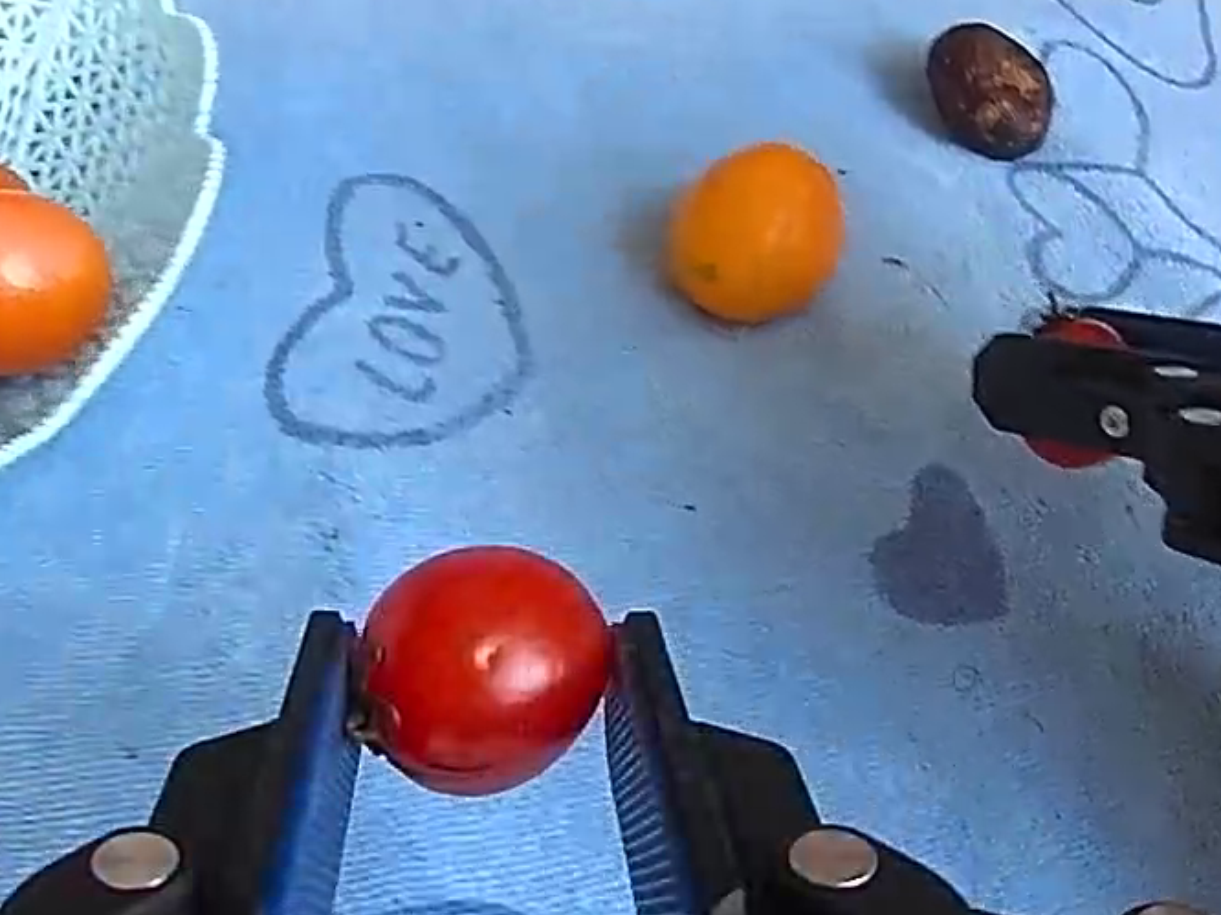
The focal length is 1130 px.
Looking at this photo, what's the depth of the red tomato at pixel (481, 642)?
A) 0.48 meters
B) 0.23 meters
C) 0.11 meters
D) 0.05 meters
C
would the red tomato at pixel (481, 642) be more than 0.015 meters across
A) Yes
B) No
A
